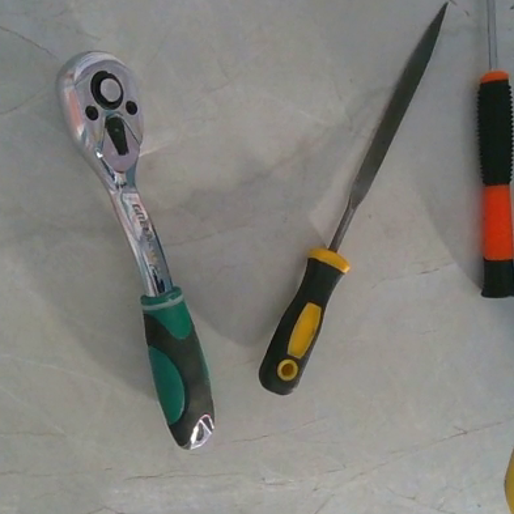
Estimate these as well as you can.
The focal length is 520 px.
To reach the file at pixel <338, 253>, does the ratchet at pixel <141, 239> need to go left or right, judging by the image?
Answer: Right.
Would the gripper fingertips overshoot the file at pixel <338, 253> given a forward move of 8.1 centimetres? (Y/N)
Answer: N.
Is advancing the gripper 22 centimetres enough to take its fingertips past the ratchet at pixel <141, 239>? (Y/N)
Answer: Y.
